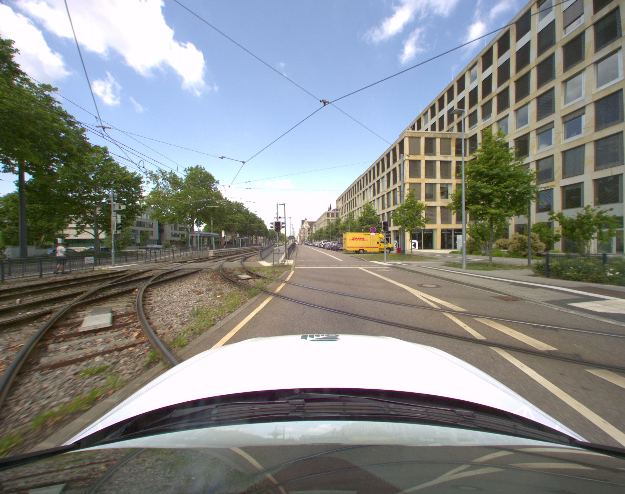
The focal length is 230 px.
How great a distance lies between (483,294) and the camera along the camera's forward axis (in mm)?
6090

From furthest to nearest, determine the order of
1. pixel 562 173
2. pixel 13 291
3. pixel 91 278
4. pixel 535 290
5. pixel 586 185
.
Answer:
1. pixel 562 173
2. pixel 586 185
3. pixel 91 278
4. pixel 13 291
5. pixel 535 290

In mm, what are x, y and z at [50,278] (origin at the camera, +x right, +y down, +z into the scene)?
(-12684, 1525, 11114)

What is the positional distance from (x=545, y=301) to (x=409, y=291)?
2.87 m

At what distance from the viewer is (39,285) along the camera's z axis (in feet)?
31.6

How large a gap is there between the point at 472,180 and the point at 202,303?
15.3m

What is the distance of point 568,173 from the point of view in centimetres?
2491

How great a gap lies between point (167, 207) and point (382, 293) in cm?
5522

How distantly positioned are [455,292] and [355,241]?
2463 cm

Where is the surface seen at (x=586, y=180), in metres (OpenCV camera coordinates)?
(26.69, -6.34, 23.19)

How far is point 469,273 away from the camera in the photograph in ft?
30.5

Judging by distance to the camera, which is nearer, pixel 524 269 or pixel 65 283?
pixel 65 283

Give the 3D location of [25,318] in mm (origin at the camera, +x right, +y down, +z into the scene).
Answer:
(-6489, 1597, 5213)

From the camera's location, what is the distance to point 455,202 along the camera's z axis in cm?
1443

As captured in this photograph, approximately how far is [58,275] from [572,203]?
42514 mm

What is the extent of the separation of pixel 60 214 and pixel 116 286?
2875 centimetres

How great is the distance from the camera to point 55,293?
23.8 ft

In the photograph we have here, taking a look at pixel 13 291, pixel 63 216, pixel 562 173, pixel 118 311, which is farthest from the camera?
pixel 63 216

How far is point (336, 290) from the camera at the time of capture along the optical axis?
22.1 ft

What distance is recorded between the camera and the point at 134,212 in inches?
1288

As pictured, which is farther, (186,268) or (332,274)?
(186,268)

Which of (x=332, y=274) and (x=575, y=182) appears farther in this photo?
(x=575, y=182)

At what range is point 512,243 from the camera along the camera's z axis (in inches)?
771
